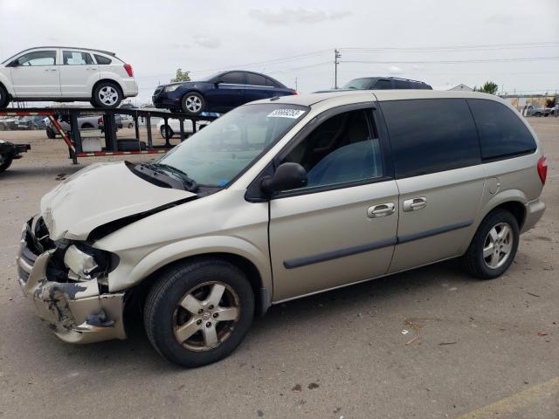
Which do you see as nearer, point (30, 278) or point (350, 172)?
point (30, 278)

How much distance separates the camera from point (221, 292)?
2812 mm

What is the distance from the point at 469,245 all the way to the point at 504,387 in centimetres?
161

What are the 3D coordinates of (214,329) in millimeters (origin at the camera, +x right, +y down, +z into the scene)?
(-411, 758, 2852)

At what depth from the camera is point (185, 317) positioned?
2.79 metres

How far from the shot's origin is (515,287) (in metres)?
4.11

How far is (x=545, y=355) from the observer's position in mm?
2998

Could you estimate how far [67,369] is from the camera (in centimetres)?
285

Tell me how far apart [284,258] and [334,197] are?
0.55 metres

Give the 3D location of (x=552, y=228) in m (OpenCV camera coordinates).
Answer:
(3.61, 0.25, 5.98)

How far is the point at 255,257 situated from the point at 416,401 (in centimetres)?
125

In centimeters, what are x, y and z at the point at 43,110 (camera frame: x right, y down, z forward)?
(-537, -225, 1027)

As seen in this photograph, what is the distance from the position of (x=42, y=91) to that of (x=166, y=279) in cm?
1010

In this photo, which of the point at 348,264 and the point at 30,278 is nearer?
the point at 30,278

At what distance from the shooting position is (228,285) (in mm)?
2828

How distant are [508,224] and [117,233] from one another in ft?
11.3

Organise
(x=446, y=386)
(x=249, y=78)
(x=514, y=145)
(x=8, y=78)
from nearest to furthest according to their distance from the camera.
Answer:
(x=446, y=386) < (x=514, y=145) < (x=8, y=78) < (x=249, y=78)

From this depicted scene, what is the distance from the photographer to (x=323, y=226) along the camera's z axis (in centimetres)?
307

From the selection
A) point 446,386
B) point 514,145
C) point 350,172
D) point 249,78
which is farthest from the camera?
point 249,78

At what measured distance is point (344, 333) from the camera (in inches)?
130

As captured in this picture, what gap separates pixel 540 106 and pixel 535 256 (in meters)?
65.6

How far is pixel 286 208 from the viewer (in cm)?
294

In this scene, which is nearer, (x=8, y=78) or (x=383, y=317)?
(x=383, y=317)
